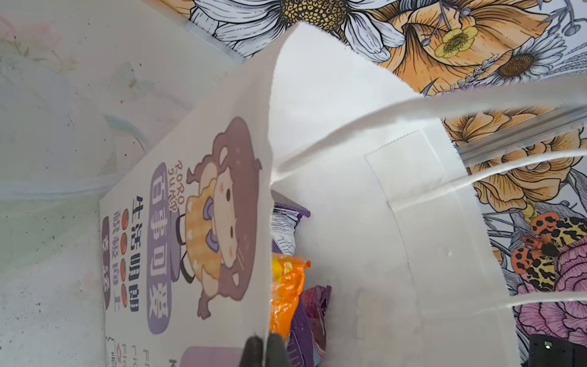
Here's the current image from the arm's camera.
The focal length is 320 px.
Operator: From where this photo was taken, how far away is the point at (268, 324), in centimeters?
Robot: 9.6 centimeters
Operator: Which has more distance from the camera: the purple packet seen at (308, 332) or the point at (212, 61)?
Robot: the point at (212, 61)
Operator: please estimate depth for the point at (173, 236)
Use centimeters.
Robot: 16.3 centimeters
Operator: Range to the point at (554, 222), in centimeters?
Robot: 70.2 centimeters
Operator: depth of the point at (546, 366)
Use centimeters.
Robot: 47.0 centimeters
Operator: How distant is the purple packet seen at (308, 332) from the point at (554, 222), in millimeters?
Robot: 695 millimeters
